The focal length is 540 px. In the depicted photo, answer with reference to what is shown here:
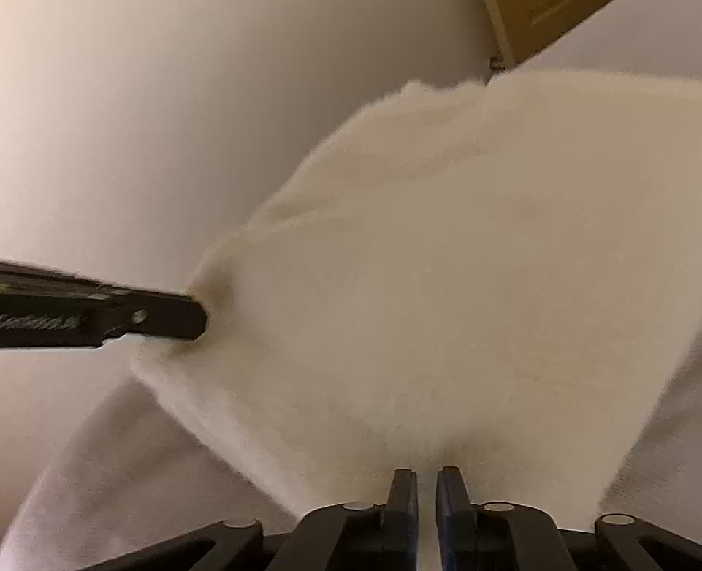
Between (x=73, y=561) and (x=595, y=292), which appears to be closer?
(x=595, y=292)

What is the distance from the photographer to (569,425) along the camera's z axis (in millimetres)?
156

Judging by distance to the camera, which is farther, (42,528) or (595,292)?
(42,528)

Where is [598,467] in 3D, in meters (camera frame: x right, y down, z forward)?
(0.076, 0.055, 0.150)

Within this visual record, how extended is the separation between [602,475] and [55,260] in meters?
1.16

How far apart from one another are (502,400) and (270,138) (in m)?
1.21

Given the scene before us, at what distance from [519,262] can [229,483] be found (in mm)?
185

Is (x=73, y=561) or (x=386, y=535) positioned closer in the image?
(x=386, y=535)

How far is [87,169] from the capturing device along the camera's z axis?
1040 millimetres

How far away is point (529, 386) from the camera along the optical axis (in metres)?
0.17

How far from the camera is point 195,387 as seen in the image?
216 millimetres

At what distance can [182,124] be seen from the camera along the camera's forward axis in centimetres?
114.1

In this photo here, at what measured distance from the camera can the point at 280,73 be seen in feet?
4.07

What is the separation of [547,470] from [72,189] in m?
1.13

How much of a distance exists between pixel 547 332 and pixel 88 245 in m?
1.12

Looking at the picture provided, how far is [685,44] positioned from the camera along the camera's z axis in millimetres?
421

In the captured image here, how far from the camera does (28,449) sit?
1.11 meters

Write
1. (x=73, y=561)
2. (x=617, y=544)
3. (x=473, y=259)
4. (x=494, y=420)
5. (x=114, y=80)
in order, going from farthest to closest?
(x=114, y=80), (x=73, y=561), (x=473, y=259), (x=494, y=420), (x=617, y=544)

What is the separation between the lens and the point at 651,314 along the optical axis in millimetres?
171

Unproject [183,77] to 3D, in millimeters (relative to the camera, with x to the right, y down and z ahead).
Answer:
(-373, -462, 1105)

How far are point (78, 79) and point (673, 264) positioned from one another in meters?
1.13

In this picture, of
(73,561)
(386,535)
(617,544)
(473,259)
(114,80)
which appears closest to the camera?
(617,544)

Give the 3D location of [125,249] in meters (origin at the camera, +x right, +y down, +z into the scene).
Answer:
(-0.501, -0.091, 1.141)
